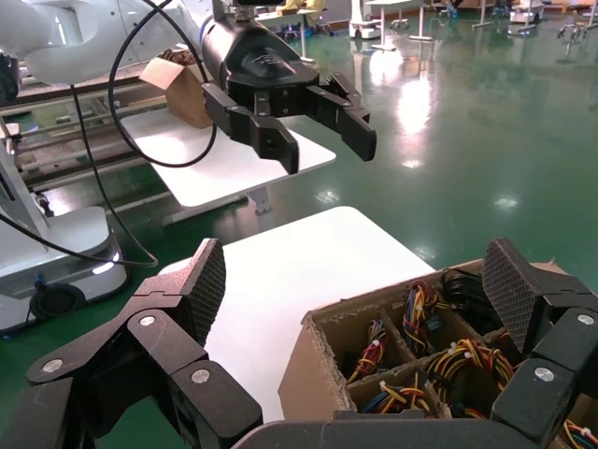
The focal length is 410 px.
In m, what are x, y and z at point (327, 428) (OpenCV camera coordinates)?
(0.005, 0.033, 0.065)

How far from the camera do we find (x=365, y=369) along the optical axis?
419mm

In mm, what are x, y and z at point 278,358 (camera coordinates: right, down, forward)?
(-34, 236, 715)

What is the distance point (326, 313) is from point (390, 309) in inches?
3.13

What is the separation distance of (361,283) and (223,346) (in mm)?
314

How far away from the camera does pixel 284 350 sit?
0.732 meters

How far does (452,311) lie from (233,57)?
0.367 m

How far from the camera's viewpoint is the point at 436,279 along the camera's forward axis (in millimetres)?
501

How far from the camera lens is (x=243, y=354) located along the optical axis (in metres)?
0.733

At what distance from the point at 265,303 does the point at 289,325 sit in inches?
3.37

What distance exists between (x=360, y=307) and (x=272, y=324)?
1.120 feet

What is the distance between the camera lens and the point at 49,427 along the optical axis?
0.075 m

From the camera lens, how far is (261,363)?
712mm

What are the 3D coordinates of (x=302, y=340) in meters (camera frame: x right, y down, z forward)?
(0.005, 0.137, 0.483)

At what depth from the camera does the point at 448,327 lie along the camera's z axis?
47.8 centimetres

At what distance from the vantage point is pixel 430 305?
483 mm

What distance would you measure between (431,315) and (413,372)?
9.4 cm

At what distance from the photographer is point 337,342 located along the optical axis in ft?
1.619
